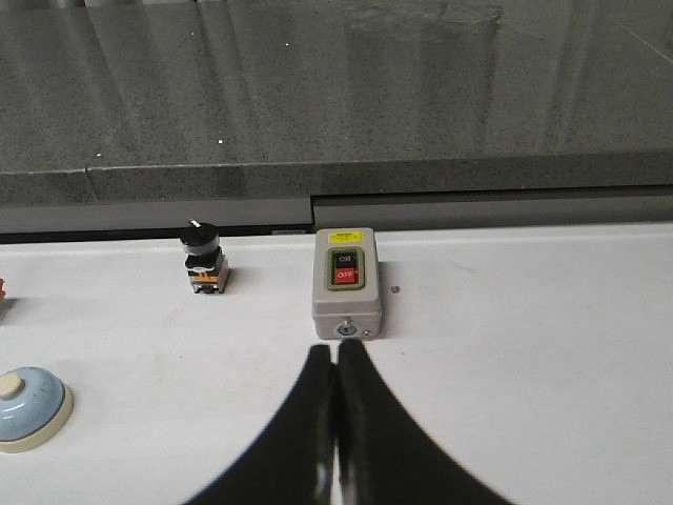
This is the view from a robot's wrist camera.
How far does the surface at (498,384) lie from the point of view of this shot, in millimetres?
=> 413 millimetres
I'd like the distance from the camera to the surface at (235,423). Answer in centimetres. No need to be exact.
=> 40 centimetres
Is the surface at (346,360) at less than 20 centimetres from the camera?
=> Yes
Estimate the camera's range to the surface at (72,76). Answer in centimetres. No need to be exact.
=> 73 centimetres
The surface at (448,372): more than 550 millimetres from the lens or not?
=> No
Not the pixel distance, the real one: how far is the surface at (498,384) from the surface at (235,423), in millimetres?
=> 209 millimetres
